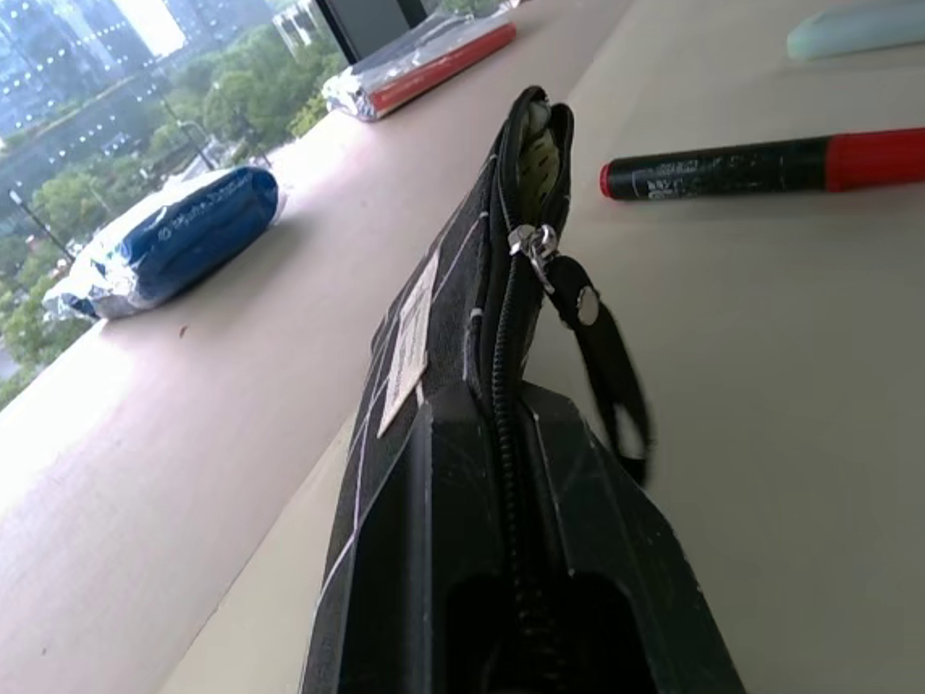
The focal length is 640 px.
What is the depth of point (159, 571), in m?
0.232
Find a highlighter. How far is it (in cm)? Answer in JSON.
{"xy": [874, 23], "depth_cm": 27.0}
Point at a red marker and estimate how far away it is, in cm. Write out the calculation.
Pixel: (775, 162)
Opposite edges: (774, 140), (780, 193)
Size in the image = sqrt((780 - 774)^2 + (193 - 140)^2) = 53 px
Real size: about 1.9 cm
Depth = focal length * real size / size in the image = 640 * 1.9 / 53 = 22.9 cm
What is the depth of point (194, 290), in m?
0.459
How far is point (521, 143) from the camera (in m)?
0.151
